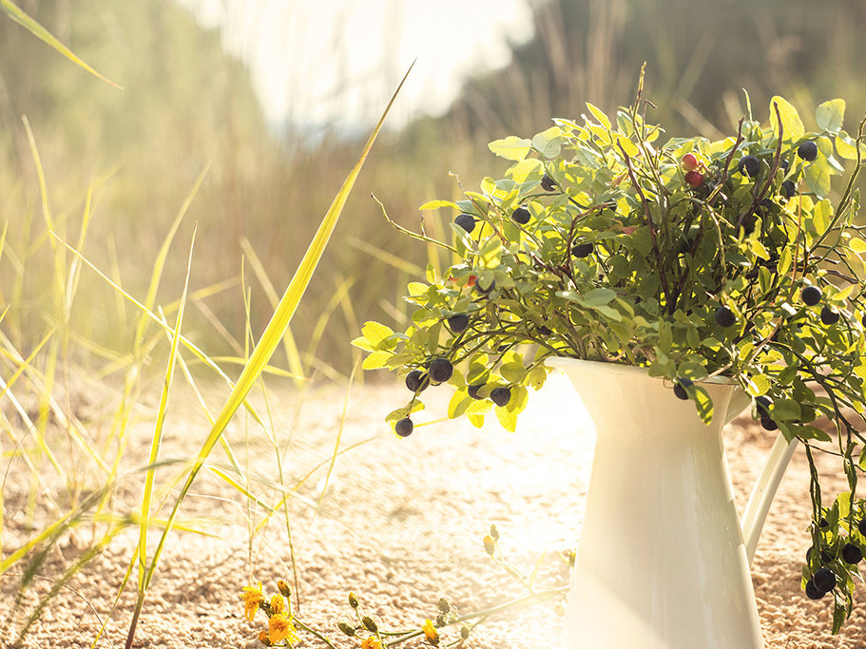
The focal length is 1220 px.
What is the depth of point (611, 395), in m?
0.534
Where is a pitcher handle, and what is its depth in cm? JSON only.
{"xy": [765, 493], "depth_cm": 58.8}
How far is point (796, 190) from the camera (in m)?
0.525
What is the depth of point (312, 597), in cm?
70.6
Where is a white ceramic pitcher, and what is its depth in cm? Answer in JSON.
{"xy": [663, 565], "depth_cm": 53.9}
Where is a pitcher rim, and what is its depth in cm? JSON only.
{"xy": [622, 369], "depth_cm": 51.7}
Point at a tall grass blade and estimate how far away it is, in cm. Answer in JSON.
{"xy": [265, 344], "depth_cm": 55.3}
